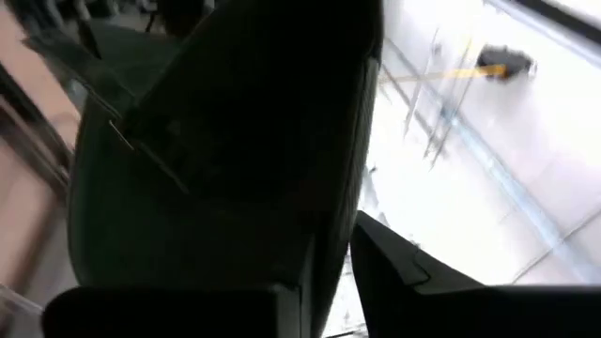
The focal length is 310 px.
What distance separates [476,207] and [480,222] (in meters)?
0.168

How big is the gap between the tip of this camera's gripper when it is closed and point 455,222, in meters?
3.801

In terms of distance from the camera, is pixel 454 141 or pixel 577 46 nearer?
pixel 577 46

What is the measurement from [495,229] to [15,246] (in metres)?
3.450

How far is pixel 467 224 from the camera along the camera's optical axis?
3.297 meters

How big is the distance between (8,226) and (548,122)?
2.943 m

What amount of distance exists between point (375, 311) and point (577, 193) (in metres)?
2.888

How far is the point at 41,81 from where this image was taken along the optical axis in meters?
0.520

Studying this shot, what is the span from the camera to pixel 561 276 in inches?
94.80

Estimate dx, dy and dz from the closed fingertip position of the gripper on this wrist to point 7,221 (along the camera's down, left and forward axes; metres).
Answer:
(0.051, 0.419, 0.311)

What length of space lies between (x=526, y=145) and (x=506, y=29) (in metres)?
0.939

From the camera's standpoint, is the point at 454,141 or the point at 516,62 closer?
the point at 516,62

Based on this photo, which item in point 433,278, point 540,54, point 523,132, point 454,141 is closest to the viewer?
point 433,278

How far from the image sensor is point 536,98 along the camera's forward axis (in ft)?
7.539

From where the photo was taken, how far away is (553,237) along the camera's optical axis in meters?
2.394

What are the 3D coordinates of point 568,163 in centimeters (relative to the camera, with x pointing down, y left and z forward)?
(-5.4, -194.3, 219.6)

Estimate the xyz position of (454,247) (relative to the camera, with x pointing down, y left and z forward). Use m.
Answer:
(0.881, -1.774, 3.505)

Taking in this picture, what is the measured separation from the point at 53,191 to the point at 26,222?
0.078m

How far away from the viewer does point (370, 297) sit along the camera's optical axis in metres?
0.082

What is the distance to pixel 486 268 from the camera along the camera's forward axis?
3111mm

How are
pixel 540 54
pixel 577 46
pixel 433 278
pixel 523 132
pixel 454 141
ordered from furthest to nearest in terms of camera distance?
pixel 454 141 → pixel 523 132 → pixel 540 54 → pixel 577 46 → pixel 433 278

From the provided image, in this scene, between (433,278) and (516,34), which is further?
(516,34)

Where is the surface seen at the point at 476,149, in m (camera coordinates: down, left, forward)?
(-0.212, -1.723, 2.983)

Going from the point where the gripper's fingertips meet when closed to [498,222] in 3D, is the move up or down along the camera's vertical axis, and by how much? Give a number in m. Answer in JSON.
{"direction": "down", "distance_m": 0.473}

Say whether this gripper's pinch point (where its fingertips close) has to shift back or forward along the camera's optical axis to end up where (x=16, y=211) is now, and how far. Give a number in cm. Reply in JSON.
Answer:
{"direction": "forward", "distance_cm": 32.8}

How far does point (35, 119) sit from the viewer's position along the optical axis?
1.576ft

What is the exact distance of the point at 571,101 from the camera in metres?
2.070
